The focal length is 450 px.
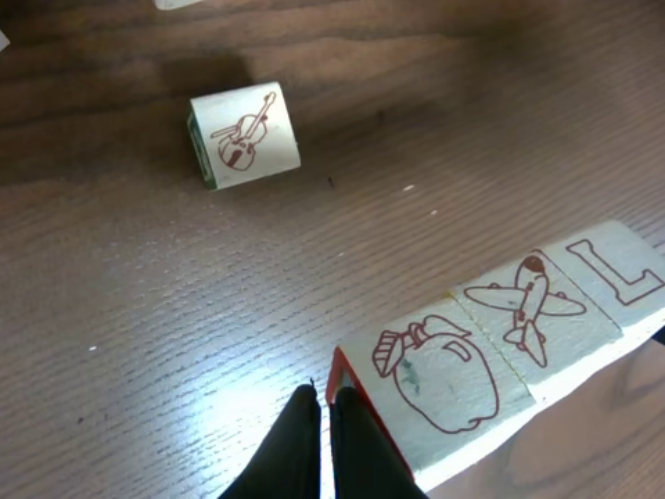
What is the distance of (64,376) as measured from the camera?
0.161m

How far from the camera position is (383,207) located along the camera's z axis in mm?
203

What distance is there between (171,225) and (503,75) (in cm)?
17.2

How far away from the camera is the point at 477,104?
0.217m

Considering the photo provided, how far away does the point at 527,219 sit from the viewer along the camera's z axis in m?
0.235

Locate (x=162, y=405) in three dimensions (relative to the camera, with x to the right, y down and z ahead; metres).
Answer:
(-0.067, 0.061, 0.176)

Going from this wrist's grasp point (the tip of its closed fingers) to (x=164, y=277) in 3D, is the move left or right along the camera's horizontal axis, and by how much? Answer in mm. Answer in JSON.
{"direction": "left", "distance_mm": 62}

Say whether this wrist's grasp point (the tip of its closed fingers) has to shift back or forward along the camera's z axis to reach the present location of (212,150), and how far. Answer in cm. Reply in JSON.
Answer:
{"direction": "forward", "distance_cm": 5.0}

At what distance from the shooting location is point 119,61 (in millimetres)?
159

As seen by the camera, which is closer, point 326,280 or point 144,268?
point 144,268

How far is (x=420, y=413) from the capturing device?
0.084 metres

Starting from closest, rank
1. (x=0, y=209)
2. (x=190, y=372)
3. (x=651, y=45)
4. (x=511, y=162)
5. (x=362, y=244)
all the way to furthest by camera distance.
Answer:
1. (x=0, y=209)
2. (x=190, y=372)
3. (x=362, y=244)
4. (x=511, y=162)
5. (x=651, y=45)

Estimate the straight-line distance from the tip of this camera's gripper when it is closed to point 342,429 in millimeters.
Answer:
23

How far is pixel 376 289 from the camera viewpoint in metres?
0.206

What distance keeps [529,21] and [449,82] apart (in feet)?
0.193

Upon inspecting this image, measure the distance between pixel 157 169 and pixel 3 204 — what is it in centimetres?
5.1

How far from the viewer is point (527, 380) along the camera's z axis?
0.090 meters

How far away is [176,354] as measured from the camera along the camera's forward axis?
0.175 m

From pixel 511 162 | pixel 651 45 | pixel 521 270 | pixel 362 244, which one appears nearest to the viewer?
pixel 521 270

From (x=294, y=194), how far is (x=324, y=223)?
18 mm

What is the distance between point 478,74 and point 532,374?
0.553 feet

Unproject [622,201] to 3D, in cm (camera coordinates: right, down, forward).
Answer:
(16.8, -2.8, 26.1)

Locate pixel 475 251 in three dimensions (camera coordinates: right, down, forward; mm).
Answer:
(71, 1, 225)

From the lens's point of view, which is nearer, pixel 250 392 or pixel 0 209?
pixel 0 209

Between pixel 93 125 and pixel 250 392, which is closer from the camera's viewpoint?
pixel 93 125

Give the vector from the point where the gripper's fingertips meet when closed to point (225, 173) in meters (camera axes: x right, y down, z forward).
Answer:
(-0.033, -0.059, 0.052)

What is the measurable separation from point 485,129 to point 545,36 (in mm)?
61
